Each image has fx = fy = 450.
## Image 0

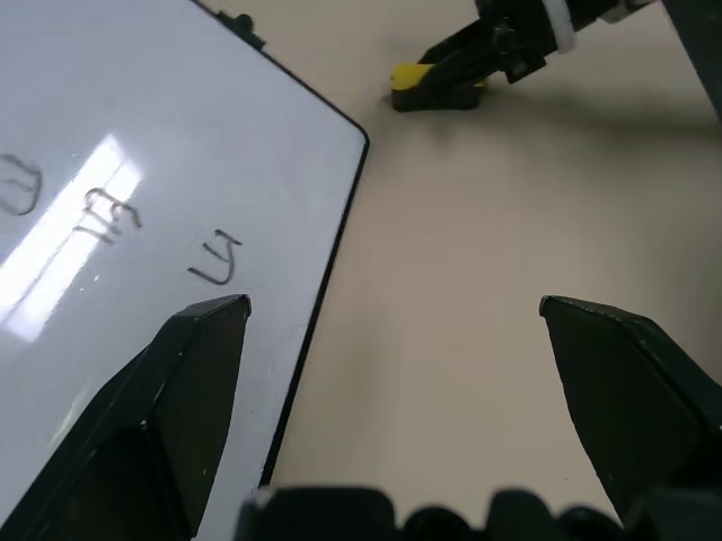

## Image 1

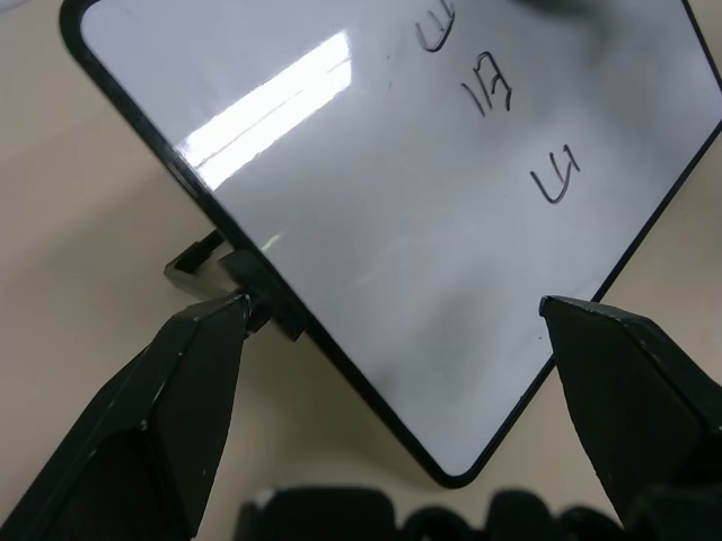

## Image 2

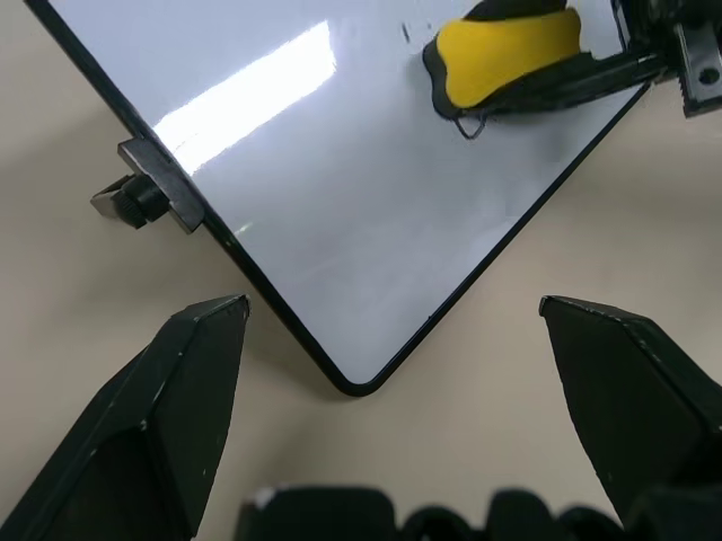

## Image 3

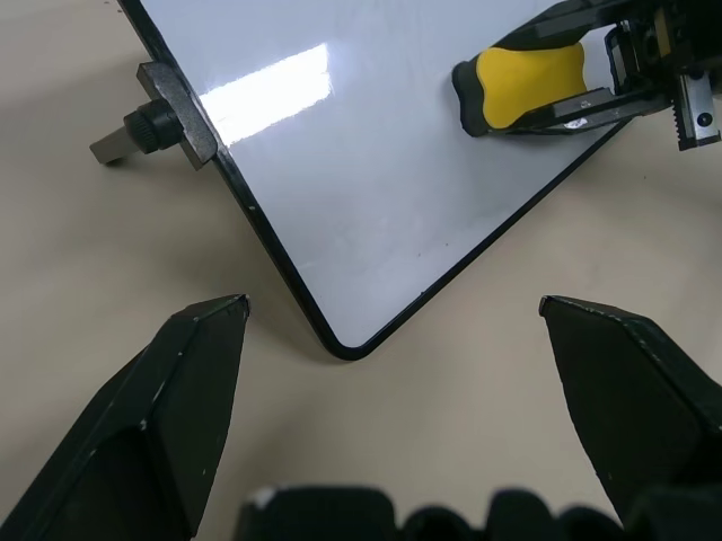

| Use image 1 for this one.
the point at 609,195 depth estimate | 196 mm |
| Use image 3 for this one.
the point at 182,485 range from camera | 66 mm |
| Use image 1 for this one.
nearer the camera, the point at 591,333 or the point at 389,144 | the point at 591,333 |
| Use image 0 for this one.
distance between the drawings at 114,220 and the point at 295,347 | 94 mm |
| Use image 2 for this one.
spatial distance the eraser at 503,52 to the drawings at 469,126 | 33 mm |
